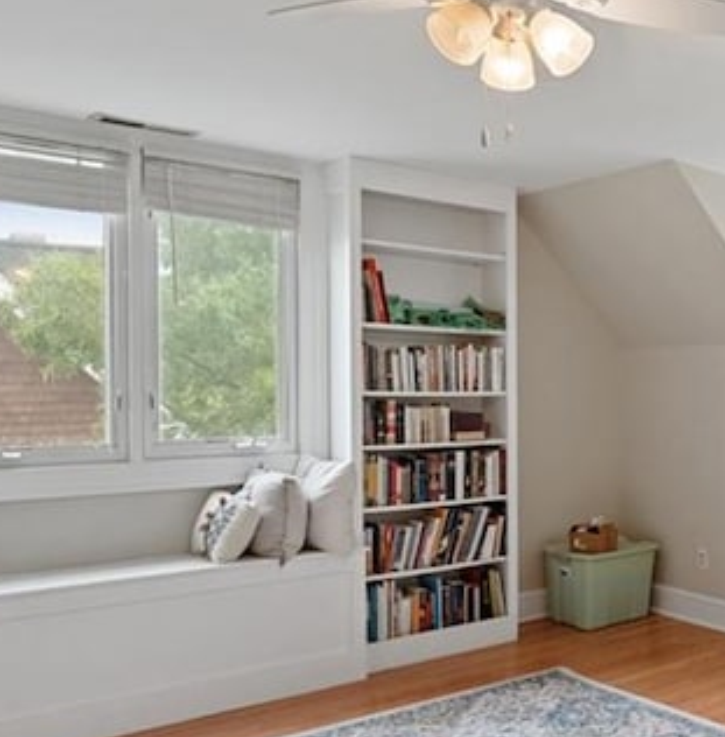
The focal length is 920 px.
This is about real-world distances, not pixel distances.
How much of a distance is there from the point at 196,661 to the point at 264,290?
5.51 feet

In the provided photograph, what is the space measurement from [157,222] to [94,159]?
36 cm

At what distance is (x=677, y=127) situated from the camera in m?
3.67

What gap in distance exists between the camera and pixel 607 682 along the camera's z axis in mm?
4059

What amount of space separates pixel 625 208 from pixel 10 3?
121 inches

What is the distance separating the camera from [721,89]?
3209mm

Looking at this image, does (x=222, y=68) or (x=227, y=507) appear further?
(x=227, y=507)

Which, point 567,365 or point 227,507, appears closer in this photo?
point 227,507

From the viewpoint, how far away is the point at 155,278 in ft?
13.4

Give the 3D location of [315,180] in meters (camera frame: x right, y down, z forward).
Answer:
(-0.21, -0.90, 4.47)

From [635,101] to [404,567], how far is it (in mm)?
2403

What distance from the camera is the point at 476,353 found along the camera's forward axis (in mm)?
4735

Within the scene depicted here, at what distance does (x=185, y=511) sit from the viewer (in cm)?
421

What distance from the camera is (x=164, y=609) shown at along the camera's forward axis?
372cm

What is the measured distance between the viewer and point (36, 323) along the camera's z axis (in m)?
3.83

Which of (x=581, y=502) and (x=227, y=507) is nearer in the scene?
(x=227, y=507)

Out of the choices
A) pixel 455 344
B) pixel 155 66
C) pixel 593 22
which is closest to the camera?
pixel 593 22

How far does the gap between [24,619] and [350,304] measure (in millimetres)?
1870

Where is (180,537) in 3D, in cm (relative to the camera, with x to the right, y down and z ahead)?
(-80, 76, 420)

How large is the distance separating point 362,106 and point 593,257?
2.14 meters

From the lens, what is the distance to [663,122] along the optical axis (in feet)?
11.9

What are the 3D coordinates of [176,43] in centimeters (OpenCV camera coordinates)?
(-57, -101, 295)

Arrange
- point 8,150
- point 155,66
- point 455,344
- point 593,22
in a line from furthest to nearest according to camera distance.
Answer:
point 455,344
point 8,150
point 155,66
point 593,22
